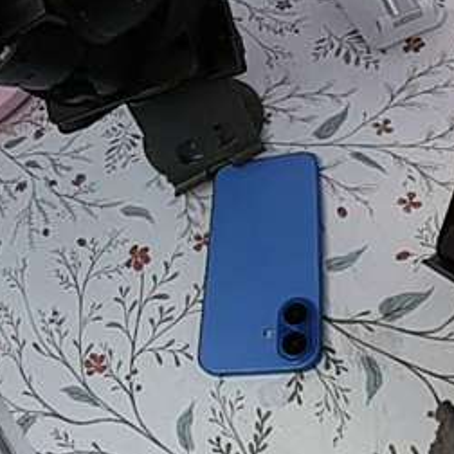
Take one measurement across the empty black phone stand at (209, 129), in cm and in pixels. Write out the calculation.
Physical size ≈ 9.0 cm
Opposite edges: (145, 153), (263, 110)
Size in pixels = √((263 − 145)² + (153 − 110)²) = 126 px
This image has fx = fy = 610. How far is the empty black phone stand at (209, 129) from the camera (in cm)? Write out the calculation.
Depth = focal length × physical size / size in pixels = 610 × 9.0 / 126 = 43.6 cm
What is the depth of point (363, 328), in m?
0.31
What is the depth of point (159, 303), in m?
0.37
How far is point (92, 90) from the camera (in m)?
0.31
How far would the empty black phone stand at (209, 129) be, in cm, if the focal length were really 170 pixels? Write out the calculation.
Depth = focal length × physical size / size in pixels = 170 × 9.0 / 126 = 12.1 cm
